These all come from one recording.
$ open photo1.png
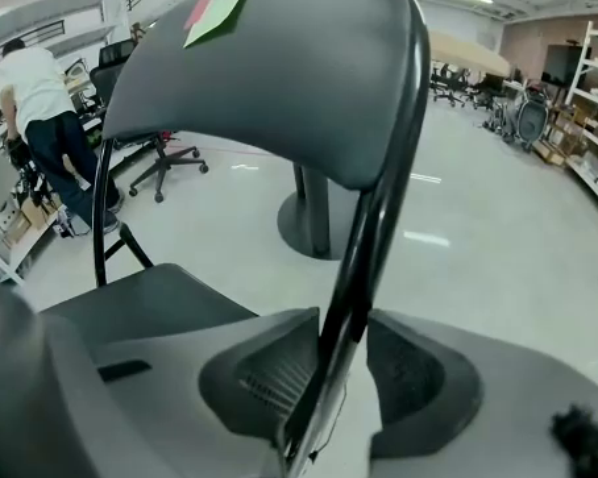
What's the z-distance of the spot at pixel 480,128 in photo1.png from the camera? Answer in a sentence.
The spot at pixel 480,128 in photo1.png sits about 179.0 cm away.
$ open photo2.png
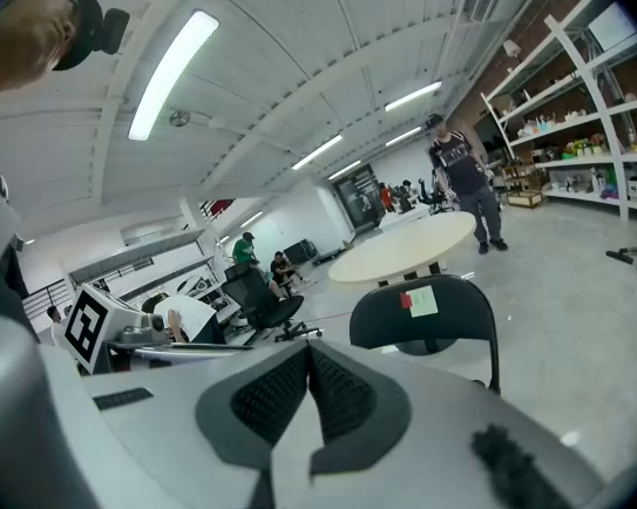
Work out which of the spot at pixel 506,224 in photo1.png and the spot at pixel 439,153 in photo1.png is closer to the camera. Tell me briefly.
Going with the spot at pixel 506,224 in photo1.png.
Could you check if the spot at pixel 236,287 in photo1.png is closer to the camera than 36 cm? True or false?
False.
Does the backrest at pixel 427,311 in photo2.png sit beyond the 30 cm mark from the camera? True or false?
True.
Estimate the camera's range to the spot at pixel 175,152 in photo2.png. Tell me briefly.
Approximately 190.5 cm.
